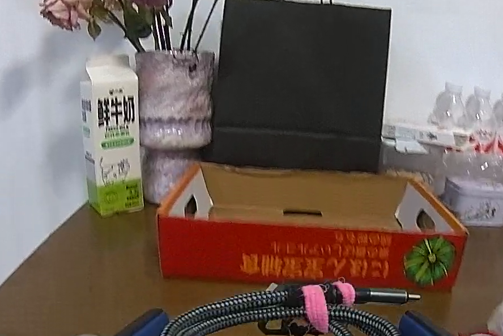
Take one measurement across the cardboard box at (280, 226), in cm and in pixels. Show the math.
Real size ~ 32.2 cm
Opposite edges: (157, 218), (466, 238)
Apparent size = sqrt((466 - 157)**2 + (238 - 218)**2) = 310 px
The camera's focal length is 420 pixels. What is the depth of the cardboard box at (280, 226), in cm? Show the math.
Depth = focal length * real size / apparent size = 420 * 32.2 / 310 = 43.6 cm
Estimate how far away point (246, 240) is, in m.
0.42
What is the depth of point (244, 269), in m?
0.43
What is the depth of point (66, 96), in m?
0.69
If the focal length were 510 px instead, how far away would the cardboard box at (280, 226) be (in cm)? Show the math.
Depth = focal length * real size / apparent size = 510 * 32.2 / 310 = 53.0 cm
